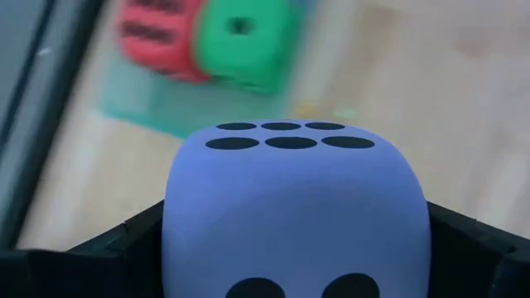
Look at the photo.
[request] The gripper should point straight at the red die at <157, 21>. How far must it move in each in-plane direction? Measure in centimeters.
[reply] left 11.1, up 8.5
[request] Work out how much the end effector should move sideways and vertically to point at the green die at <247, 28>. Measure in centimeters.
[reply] left 2.8, up 7.7
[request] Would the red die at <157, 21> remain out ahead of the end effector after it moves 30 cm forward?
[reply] no
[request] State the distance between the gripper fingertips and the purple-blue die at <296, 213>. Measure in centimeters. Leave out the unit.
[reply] 4.8
